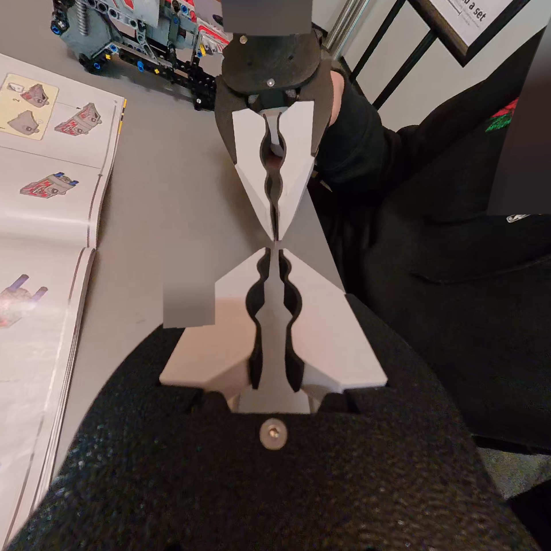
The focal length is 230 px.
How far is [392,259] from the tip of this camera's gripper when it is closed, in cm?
20.8

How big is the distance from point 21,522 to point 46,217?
17.5 centimetres

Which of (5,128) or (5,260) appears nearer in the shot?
(5,260)

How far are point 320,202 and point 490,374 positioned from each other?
0.309 m

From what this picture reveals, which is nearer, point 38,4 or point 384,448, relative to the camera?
point 384,448

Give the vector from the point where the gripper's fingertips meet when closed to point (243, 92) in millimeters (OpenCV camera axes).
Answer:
(-24, -123, 21)

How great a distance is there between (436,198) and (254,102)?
0.242m

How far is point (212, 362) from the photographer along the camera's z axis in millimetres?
69

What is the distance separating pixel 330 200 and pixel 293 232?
0.150m

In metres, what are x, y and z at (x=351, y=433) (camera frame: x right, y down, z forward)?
(0.016, 0.034, 0.050)

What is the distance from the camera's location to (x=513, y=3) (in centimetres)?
43.6

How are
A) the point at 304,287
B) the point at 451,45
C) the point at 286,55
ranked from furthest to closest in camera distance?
the point at 451,45 → the point at 286,55 → the point at 304,287

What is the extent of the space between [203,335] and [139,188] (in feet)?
0.673

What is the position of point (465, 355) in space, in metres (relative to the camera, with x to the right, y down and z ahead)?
(0.185, 0.078, 0.226)

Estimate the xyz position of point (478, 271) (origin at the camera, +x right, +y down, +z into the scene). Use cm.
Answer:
(20.2, -0.4, 23.0)

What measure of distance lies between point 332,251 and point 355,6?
4113 mm

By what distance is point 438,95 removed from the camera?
7.205 ft

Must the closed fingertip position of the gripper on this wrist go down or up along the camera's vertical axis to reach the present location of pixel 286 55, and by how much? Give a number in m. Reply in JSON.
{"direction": "up", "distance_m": 0.147}

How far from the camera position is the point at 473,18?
47.7 centimetres

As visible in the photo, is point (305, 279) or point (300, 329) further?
point (305, 279)

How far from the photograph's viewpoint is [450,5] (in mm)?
492

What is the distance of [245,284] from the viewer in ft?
0.337

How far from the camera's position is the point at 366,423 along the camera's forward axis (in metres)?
0.052

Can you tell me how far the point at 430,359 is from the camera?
0.245 metres

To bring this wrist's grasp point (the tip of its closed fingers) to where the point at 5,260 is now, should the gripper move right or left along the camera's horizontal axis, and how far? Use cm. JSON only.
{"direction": "left", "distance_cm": 16.8}

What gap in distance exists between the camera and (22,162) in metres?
0.175

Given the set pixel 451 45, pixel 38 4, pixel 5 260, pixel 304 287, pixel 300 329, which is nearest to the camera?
pixel 300 329
